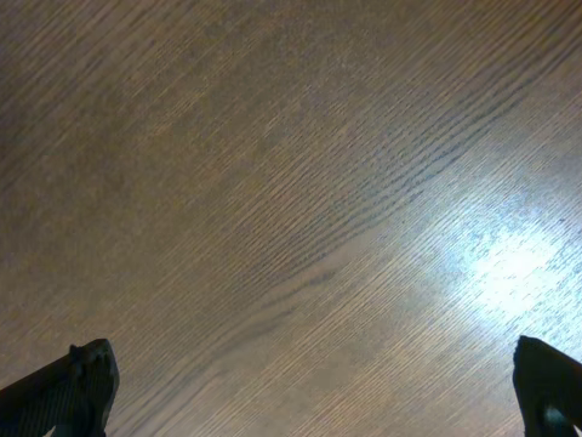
[request] the depth at the point at column 361, row 231? Round it. Don't use digits.
[reply] Twenty-five centimetres.
[request] Say the depth of the point at column 234, row 151. Round it. Don't use digits.
[reply] Twenty-three centimetres.
[request] Judge whether the point at column 389, row 409 lies more than 14 centimetres away from the camera.
[reply] Yes.
[request] In this picture, how far from the camera is the point at column 110, row 88? Round it. Don't use digits.
[reply] Twenty-two centimetres.
[request] Work out how far the point at column 154, row 56 is from the camera's viewpoint. Round it. Don't use digits.
[reply] Twenty-two centimetres.
[request] What depth would a depth sensor at the camera report for the point at column 211, row 88? Round it. Don't use digits.
[reply] Twenty-three centimetres.
[request] Estimate how far the point at column 211, row 88 lies from the point at column 361, row 231 in the physical scene. Round it. Don't use digits.
[reply] Twelve centimetres.
